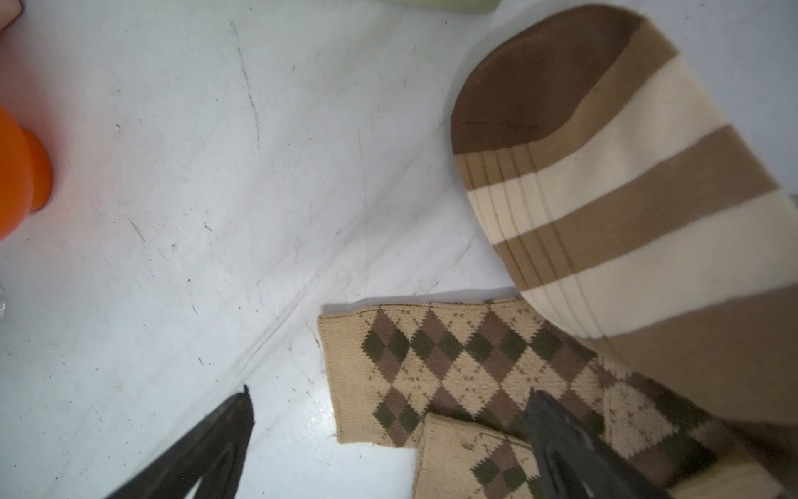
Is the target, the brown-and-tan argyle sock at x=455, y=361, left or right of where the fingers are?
right
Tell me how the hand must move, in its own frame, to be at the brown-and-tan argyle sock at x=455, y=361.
right by 3.4 centimetres; down by 2.4 centimetres; forward by 4.2 centimetres
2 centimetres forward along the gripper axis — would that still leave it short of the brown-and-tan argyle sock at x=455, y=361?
yes
